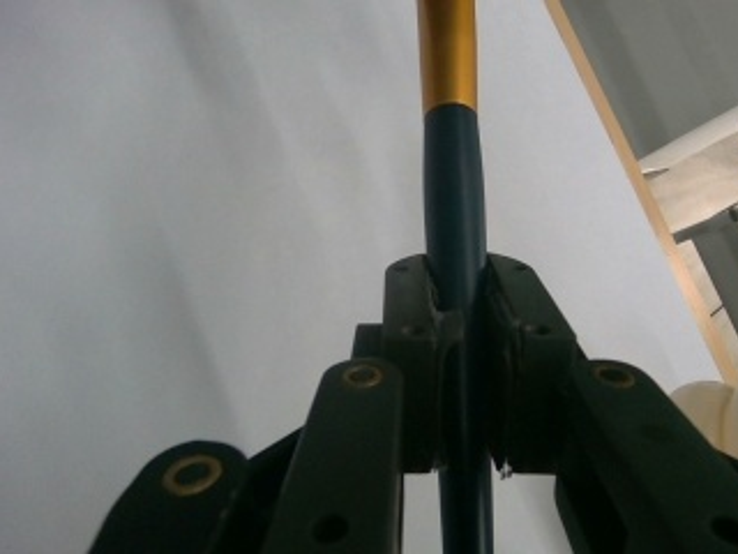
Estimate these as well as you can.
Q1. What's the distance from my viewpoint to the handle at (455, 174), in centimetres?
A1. 8.8 cm.

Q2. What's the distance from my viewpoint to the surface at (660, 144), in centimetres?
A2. 146.5 cm.

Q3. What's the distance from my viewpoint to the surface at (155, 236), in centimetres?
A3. 16.2 cm.

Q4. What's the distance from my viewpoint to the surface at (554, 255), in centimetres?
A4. 29.1 cm.

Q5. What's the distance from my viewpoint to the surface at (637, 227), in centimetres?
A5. 37.4 cm.

